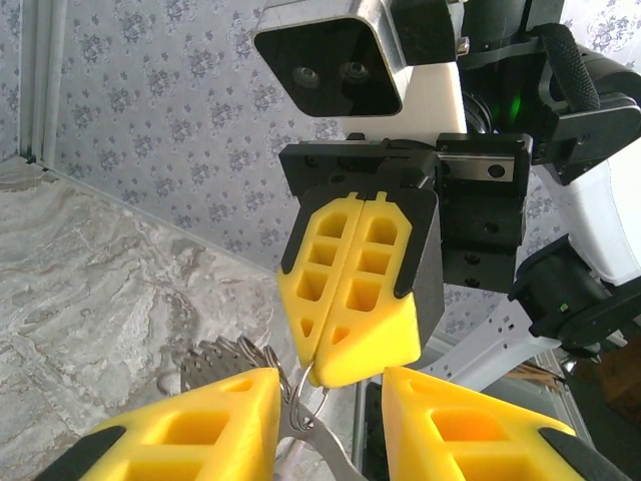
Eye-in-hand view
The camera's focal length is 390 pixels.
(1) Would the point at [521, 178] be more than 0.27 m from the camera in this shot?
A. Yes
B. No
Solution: B. No
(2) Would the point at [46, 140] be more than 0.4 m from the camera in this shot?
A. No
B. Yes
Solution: B. Yes
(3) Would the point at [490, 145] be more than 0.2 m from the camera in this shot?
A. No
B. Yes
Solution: A. No
